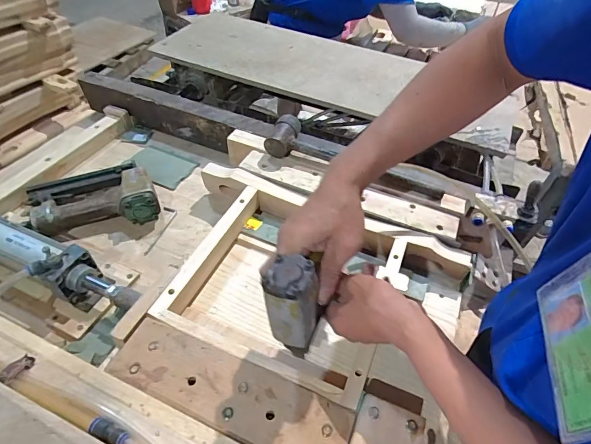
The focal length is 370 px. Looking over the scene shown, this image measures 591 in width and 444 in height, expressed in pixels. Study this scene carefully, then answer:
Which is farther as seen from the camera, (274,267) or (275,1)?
(275,1)

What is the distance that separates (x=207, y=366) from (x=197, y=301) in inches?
5.19

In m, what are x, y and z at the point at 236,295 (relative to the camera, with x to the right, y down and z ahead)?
(-0.090, 0.113, 0.570)

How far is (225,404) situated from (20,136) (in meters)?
1.56

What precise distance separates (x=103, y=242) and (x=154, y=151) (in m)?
0.25

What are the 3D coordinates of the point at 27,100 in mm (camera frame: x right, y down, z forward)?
(-1023, -463, 1449)

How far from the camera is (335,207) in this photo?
0.37m

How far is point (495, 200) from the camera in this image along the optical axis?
0.59 m

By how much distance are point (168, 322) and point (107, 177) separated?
0.37m

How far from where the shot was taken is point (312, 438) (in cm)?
39.0

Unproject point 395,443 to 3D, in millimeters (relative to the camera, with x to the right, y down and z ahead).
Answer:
(105, 230, 378)

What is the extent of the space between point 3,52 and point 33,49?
3.78 inches

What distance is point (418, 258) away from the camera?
604 millimetres

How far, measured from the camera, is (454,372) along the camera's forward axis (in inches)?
12.78

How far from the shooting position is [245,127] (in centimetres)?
74.3

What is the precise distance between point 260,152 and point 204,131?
0.543 ft

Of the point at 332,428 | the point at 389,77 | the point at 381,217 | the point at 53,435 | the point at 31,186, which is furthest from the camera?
the point at 389,77

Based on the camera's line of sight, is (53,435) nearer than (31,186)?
Yes

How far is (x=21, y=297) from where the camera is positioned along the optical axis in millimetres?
566

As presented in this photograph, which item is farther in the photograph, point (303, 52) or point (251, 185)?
point (303, 52)

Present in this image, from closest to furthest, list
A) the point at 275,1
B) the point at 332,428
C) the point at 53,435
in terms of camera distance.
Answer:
1. the point at 53,435
2. the point at 332,428
3. the point at 275,1

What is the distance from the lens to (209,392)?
0.42 metres

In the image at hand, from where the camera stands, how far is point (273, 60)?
874 mm
